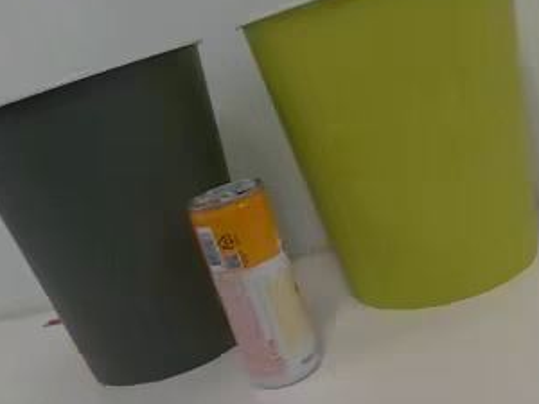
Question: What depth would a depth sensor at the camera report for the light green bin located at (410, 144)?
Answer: 18.3 inches.

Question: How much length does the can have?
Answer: 5.5 inches.

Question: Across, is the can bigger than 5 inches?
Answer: Nope.

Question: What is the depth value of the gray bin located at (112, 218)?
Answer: 19.3 inches.

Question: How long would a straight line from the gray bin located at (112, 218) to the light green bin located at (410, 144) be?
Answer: 8.3 inches.

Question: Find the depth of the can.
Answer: 17.6 inches.

